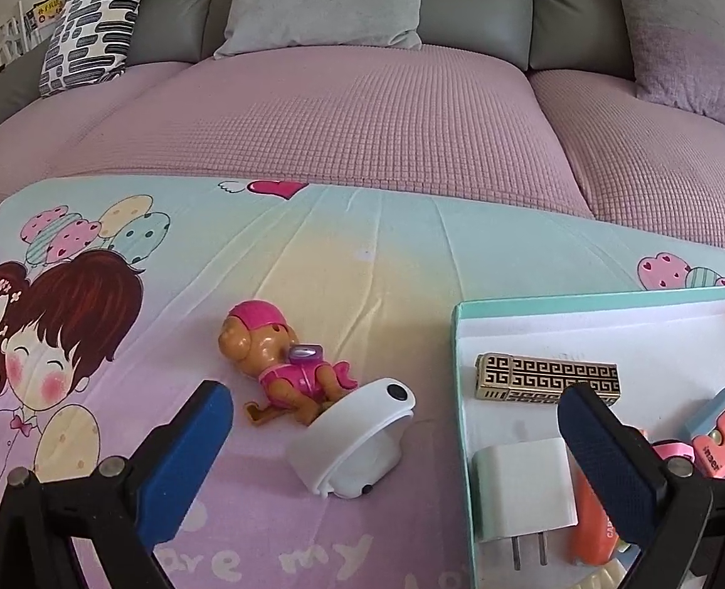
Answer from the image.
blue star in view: No
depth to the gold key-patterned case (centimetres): 17.6
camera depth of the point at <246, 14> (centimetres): 57.2
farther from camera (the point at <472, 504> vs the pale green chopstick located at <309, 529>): No pale green chopstick visible
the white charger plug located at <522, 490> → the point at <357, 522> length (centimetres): 7.5
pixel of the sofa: <382, 138>
